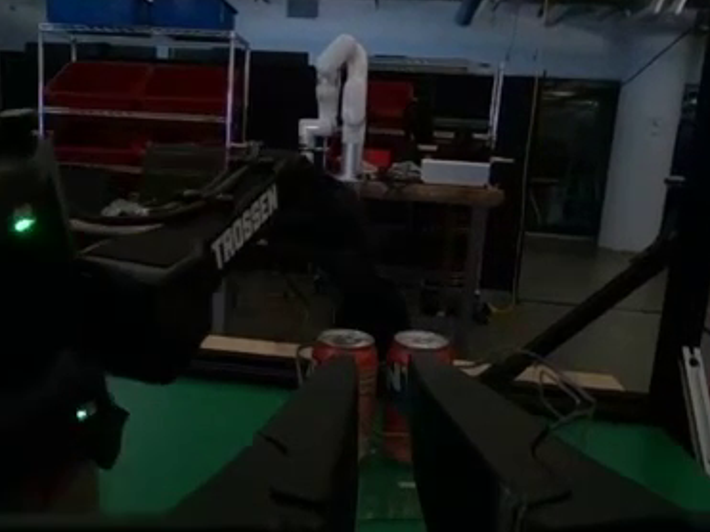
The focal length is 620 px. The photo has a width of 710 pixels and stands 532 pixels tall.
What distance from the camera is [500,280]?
4171mm

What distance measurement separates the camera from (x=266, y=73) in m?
3.650

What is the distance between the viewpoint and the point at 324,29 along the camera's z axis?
4.691 m

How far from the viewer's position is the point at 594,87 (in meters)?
4.744

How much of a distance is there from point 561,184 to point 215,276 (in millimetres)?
4795

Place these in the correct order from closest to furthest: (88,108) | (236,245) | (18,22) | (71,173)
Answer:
(236,245) < (71,173) < (88,108) < (18,22)

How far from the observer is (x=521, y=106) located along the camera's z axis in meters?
4.769

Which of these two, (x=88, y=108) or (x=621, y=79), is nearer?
(x=88, y=108)

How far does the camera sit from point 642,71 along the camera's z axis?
4735 mm

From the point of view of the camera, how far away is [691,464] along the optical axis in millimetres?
671

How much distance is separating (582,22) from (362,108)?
108.78 inches

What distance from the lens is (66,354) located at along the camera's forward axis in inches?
9.78

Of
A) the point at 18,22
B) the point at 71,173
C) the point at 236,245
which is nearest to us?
the point at 236,245

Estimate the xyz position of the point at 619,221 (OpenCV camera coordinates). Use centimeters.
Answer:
(200.2, -34.1, 483.8)

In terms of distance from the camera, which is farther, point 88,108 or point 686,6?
point 686,6

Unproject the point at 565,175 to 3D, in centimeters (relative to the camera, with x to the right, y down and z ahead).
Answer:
(158.7, -68.8, 480.6)

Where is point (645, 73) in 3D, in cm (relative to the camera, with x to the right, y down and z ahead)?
(215.2, -142.8, 473.4)

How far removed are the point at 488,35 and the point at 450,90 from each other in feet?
2.269

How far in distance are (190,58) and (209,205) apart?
144.48 inches

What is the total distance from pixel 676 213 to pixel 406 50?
169.21 inches

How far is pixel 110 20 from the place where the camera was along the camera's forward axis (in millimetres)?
3574

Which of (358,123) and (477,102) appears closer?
(358,123)

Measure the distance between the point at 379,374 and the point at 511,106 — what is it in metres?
4.506
